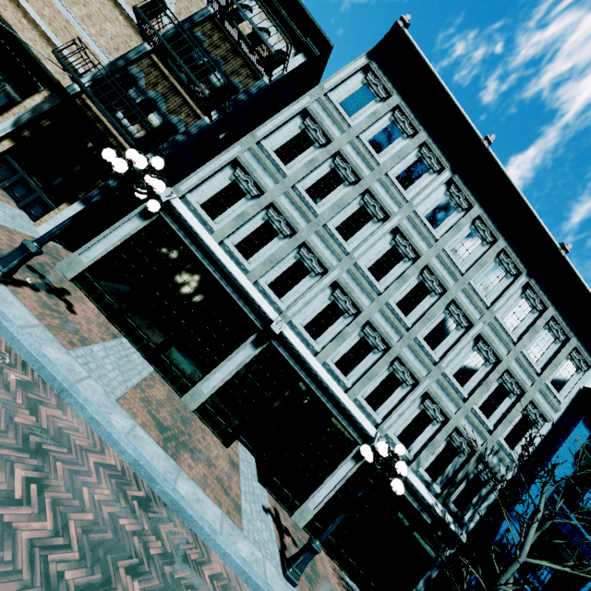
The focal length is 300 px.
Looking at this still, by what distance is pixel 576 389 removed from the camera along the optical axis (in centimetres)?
1186

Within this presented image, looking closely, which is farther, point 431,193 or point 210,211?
point 431,193

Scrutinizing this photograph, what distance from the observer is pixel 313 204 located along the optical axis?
32.3 feet

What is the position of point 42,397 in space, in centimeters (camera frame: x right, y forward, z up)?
(-376, 439, -151)

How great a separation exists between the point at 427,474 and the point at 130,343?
10.6 metres

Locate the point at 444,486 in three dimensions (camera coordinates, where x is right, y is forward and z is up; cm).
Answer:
(522, 1035, -668)

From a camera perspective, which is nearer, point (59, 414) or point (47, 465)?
point (47, 465)

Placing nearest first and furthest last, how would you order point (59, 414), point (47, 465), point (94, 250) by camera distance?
point (47, 465) < point (59, 414) < point (94, 250)

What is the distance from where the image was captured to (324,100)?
9992 mm

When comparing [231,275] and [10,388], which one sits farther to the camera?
[231,275]

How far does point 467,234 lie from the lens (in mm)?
11117

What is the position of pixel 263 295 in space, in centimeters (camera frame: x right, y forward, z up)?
(-102, 942, -1)

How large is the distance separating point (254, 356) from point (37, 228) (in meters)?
7.56

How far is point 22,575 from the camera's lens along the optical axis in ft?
8.68

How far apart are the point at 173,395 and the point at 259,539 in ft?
13.6

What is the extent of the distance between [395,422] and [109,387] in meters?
8.53

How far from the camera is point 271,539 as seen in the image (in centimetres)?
692

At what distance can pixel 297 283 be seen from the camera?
968cm

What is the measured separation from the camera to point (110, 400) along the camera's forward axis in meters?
5.54

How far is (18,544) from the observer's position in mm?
2787

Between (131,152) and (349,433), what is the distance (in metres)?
9.62

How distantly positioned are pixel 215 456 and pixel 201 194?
756 centimetres

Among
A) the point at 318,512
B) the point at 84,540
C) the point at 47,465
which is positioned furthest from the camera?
the point at 318,512
